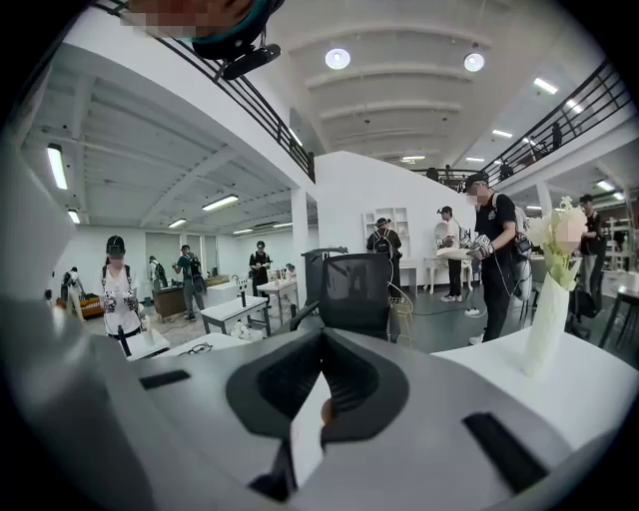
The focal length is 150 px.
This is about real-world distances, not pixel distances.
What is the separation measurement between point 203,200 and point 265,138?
273.0cm

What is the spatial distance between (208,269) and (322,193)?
647.6 centimetres

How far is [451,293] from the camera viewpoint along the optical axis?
2450mm

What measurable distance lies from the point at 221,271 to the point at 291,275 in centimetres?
530.2

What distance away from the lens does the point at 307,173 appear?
154.24 inches

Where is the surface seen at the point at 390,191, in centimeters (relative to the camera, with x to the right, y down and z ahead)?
(166.3, -152.8, 327.1)

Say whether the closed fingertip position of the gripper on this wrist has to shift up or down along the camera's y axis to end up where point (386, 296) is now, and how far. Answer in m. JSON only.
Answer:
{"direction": "down", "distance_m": 0.216}

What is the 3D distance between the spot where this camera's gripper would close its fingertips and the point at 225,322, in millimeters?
1611

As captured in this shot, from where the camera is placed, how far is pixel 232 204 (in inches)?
154.45

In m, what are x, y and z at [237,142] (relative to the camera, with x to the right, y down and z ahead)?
(-1.010, -1.348, 1.413)

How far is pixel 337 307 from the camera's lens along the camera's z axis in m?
1.010

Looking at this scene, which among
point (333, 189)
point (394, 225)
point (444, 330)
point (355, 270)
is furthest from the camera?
point (333, 189)

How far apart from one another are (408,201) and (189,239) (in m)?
8.510

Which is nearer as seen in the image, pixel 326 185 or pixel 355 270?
pixel 355 270

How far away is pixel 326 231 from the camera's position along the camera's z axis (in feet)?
12.551

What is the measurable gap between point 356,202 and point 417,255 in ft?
6.379

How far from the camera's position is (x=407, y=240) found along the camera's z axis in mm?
3203

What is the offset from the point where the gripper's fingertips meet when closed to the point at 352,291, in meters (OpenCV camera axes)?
(0.222, 0.202, 0.895)

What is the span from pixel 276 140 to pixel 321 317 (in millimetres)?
3067

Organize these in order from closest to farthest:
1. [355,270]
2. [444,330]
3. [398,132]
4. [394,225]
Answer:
[355,270] < [444,330] < [394,225] < [398,132]

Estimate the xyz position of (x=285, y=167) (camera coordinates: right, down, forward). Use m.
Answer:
(-0.629, -1.511, 2.343)

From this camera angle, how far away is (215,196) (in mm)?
3191

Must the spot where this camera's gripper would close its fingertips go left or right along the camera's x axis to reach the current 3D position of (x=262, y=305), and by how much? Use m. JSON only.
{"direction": "left", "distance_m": 0.738}

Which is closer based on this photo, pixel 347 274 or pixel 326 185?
pixel 347 274

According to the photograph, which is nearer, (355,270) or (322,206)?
(355,270)

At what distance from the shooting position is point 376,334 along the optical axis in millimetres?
925

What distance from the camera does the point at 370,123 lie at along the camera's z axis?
195.79 inches
